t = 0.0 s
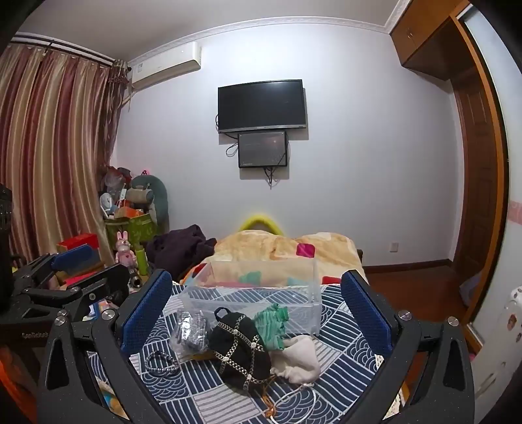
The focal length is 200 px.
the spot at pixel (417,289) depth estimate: 1.24 m
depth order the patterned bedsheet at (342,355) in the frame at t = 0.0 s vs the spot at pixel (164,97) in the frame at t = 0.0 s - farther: the spot at pixel (164,97) in the frame at t = 0.0 s
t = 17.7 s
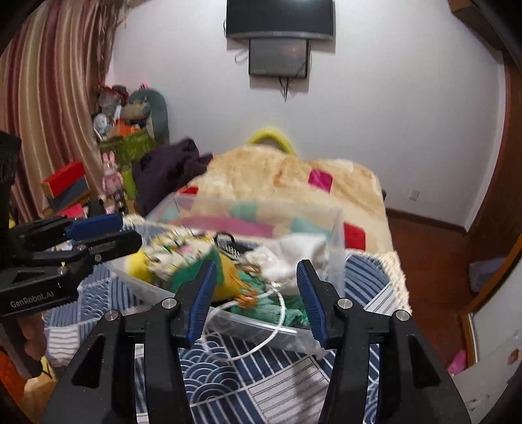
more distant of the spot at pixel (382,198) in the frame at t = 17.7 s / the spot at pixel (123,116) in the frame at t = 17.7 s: the spot at pixel (123,116) in the frame at t = 17.7 s
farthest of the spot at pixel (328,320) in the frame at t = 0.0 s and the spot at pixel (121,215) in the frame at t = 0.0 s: the spot at pixel (121,215) in the frame at t = 0.0 s
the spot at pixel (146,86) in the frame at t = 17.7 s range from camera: 1.37 m
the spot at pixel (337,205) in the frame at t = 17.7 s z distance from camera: 0.60 m
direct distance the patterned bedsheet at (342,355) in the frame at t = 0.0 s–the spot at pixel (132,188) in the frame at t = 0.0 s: 2.11 m
